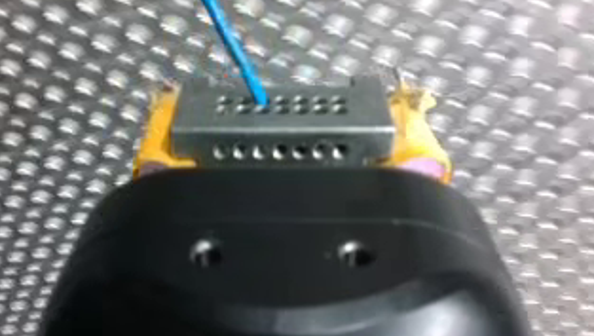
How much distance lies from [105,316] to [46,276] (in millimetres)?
347

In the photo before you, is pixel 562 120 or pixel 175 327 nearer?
pixel 175 327

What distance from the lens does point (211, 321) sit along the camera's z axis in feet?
0.226

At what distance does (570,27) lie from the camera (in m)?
0.270

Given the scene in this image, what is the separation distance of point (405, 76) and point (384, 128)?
0.180 meters

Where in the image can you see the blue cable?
[238, 54]

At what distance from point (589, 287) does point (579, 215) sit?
1.94 inches

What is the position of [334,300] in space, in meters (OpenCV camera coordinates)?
(0.005, 0.017, 0.071)

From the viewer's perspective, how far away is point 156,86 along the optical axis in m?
0.307

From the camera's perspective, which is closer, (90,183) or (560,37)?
(560,37)

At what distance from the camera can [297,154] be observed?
0.121 metres

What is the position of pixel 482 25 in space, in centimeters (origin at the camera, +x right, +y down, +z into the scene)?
(8.6, -6.6, 27.4)

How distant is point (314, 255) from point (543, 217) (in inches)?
10.71

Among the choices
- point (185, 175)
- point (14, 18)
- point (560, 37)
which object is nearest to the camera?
point (185, 175)

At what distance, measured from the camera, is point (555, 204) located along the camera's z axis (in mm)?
311

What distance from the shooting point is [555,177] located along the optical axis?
0.304 m

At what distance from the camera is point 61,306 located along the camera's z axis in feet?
0.252

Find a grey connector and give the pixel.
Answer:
(278, 128)

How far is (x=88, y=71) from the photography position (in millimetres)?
308
